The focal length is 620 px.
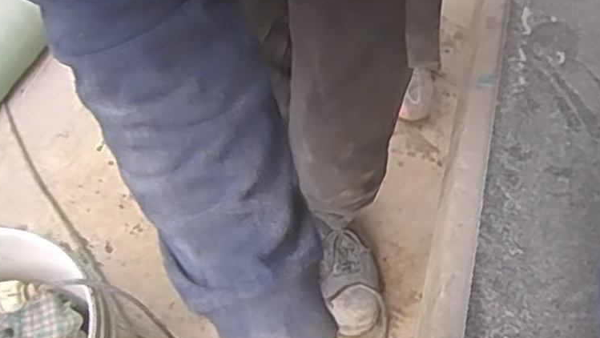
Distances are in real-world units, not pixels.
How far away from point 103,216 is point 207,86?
995 millimetres

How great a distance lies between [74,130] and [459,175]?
973 mm

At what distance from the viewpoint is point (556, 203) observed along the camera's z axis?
0.532 m

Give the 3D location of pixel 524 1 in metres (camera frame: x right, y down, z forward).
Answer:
(0.253, -0.189, 0.682)

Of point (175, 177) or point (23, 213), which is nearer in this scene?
point (175, 177)

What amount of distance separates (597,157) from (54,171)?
41.72 inches

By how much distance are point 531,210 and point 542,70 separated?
0.175 meters

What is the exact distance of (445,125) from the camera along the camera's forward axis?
4.374ft

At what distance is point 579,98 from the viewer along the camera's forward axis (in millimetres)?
599

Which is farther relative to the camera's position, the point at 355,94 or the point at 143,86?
the point at 355,94

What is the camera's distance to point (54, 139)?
1328 mm

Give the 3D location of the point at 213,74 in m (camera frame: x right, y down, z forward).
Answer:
(-0.039, -0.044, 0.296)

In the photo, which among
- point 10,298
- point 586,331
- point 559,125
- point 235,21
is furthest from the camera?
point 10,298

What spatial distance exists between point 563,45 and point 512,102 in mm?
105

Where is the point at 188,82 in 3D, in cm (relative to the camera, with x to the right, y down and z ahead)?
(-4.9, -3.9, 28.8)

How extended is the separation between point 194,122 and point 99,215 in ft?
3.272

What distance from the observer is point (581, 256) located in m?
0.499

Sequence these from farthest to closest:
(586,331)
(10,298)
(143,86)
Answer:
(10,298) → (586,331) → (143,86)

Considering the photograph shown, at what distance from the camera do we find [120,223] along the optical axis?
1213mm

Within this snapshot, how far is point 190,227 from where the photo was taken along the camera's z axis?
0.969 ft

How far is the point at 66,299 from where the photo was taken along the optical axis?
92.0cm

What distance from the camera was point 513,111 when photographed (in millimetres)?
592

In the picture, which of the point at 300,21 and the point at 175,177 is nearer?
the point at 175,177
